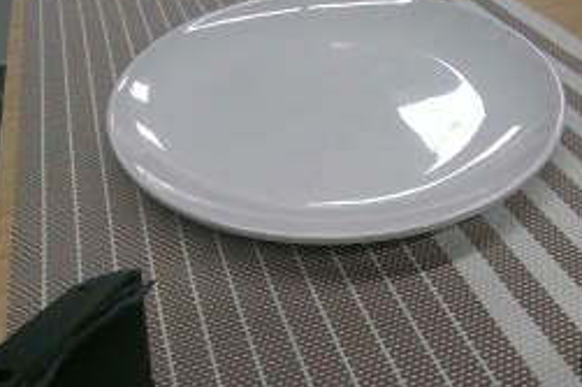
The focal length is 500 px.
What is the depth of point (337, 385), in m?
0.151
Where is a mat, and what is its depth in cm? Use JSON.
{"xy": [342, 376], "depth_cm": 15.2}
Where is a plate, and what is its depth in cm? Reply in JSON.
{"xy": [332, 107], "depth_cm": 23.8}
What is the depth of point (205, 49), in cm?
26.4
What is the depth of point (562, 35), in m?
0.286
